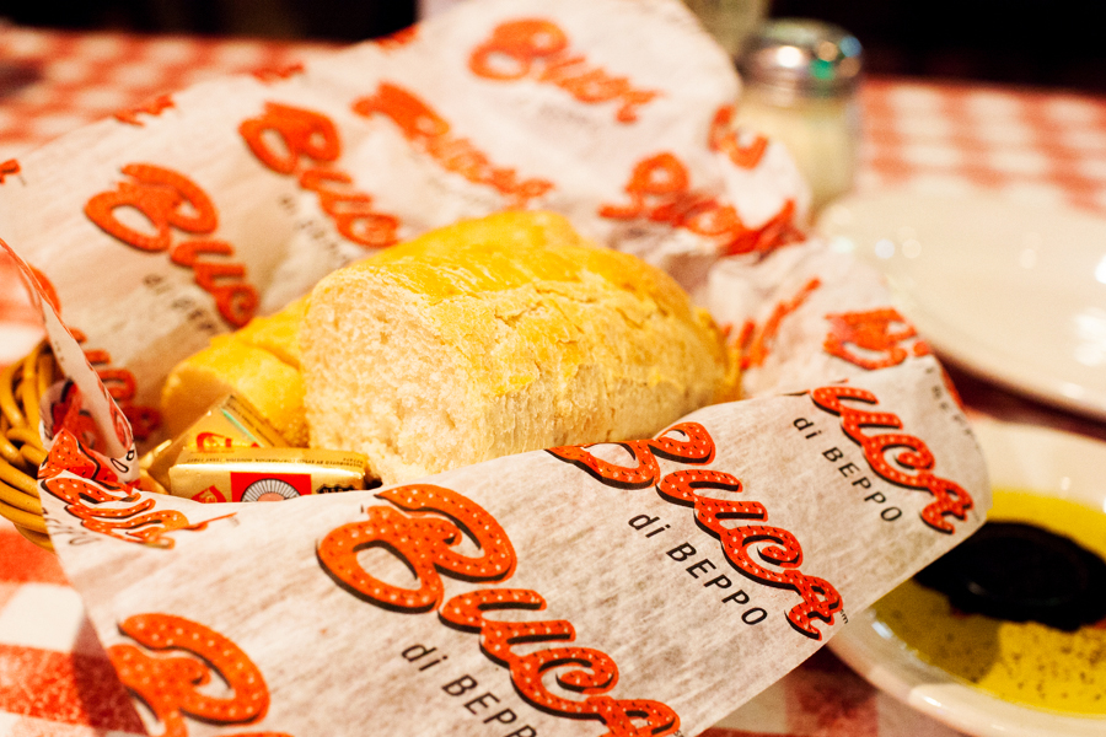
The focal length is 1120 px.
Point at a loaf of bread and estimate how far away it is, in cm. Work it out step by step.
Pixel: (499, 349)
Edge pixels: (304, 360), (717, 334)
Size in the image = sqrt((717 - 304)^2 + (360 - 334)^2) = 414 px
Real size: about 13.4 cm
Distance from the camera = focal length * real size / size in the image = 1120 * 13.4 / 414 = 36.3 cm
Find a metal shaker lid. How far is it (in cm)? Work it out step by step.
Pixel: (803, 58)
Edge pixels: (741, 53), (860, 62)
Size in the image = sqrt((860 - 741)^2 + (62 - 53)^2) = 119 px
Real size: about 5.9 cm
Distance from the camera = focal length * real size / size in the image = 1120 * 5.9 / 119 = 55.5 cm
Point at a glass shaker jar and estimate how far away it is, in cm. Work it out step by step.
Pixel: (806, 97)
Edge pixels: (782, 19), (836, 195)
Size in the image = sqrt((836 - 782)^2 + (195 - 19)^2) = 184 px
Real size: about 9.4 cm
Distance from the camera = focal length * real size / size in the image = 1120 * 9.4 / 184 = 57.2 cm
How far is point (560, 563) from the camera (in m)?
0.295
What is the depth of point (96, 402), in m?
0.365
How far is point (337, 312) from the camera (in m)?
0.361
